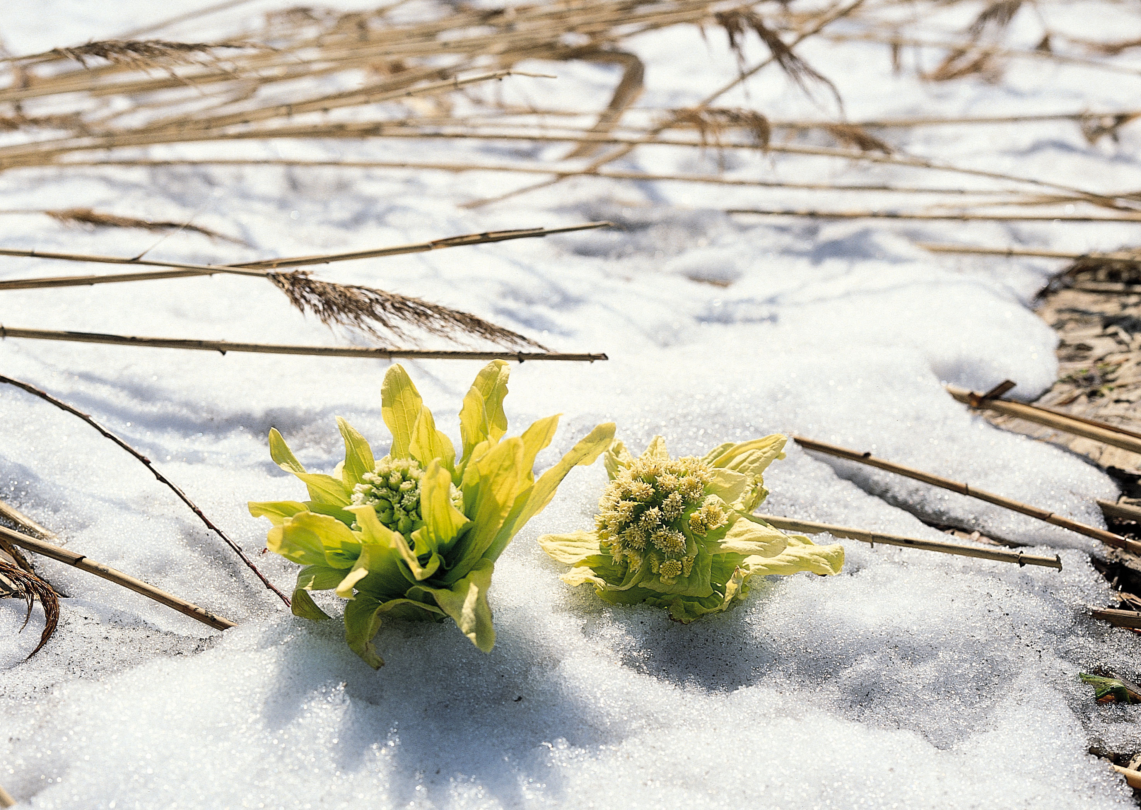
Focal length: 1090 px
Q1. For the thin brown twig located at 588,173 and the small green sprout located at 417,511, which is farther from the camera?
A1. The thin brown twig, by depth.

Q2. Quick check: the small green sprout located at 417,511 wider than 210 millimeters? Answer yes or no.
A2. no

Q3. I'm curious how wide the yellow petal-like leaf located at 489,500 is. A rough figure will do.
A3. I'd put it at 15 millimeters.

